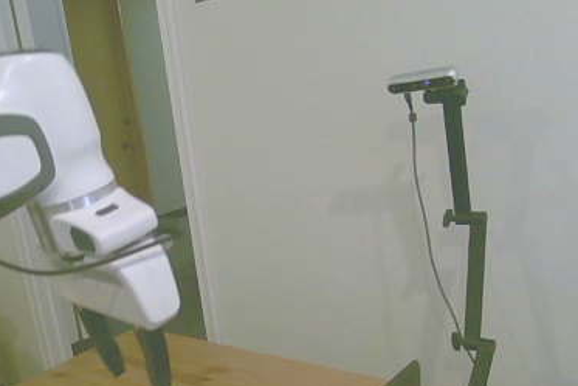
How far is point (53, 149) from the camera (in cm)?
51.3
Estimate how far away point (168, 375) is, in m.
0.622
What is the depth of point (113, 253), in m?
0.530
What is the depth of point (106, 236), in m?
0.516
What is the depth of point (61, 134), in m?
0.522
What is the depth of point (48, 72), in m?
0.512
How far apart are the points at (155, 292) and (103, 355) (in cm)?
17.4
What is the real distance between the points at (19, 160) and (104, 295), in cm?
16.0
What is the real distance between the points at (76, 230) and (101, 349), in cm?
18.6
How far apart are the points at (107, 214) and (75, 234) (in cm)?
3.4
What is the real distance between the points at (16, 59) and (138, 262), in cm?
19.6
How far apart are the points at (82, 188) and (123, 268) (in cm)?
8.4
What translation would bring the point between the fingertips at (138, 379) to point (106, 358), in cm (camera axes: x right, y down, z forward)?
-3.9, -1.9, 1.6
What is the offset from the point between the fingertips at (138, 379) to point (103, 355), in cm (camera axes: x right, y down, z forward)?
-4.2, -2.3, 1.6
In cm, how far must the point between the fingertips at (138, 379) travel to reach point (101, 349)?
5.4
